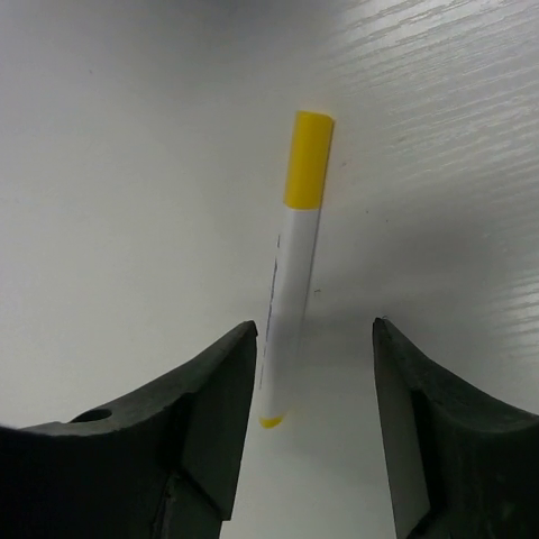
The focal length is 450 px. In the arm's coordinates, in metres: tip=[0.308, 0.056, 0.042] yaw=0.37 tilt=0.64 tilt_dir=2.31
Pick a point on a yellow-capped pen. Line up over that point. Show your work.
Yellow-capped pen: at (311, 129)
Going straight down, the gripper lands at: (330, 308)
Error right in the picture ≈ -0.003 m
Error up in the picture ≈ 0.064 m
Picture right, in the arm's axes = (cos(yaw), sin(yaw)) = (cos(0.37), sin(0.37)) = (0.932, 0.362)
Picture up, in the arm's axes = (-sin(yaw), cos(yaw)) = (-0.362, 0.932)
Move = error right * picture right + error up * picture up = -0.003 * (0.932, 0.362) + 0.064 * (-0.362, 0.932) = (-0.026, 0.059) m
Target = tip + move = (0.308, 0.056) + (-0.026, 0.059) = (0.282, 0.115) m
Length of the move = sqrt((-0.026)^2 + 0.059^2) = 0.064 m
Lined up to begin with (within 0.02 m)? 0.064 >= 0.02, so no
